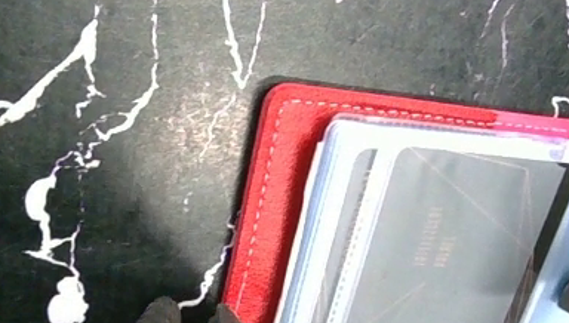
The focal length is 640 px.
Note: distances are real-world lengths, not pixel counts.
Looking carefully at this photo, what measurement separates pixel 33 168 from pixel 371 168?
71mm

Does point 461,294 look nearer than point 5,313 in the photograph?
No

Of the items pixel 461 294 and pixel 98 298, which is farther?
pixel 461 294

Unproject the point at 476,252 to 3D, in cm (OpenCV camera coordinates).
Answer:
(4.6, 2.3, 16.1)

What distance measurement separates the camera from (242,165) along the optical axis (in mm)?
141

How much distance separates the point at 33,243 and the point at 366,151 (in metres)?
0.07

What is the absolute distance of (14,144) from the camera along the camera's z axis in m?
0.12

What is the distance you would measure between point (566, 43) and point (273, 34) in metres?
0.08

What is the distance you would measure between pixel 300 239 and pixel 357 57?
0.136ft

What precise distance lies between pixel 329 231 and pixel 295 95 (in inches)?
1.22

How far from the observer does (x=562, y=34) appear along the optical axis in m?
0.16

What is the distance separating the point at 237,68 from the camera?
0.13 m

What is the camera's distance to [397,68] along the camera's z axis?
149 mm

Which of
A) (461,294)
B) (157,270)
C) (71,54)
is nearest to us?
(71,54)

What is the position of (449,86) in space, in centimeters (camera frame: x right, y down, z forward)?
(3.7, -1.7, 15.6)

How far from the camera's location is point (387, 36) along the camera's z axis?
0.14 meters

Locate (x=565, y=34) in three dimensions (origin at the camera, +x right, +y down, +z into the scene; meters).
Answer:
(0.065, -0.029, 0.164)

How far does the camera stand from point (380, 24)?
0.14 m

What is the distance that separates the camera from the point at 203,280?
14.6 centimetres

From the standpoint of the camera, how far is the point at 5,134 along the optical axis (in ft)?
0.39

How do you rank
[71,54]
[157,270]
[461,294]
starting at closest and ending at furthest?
1. [71,54]
2. [157,270]
3. [461,294]

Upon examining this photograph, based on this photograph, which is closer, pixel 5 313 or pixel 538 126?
pixel 5 313
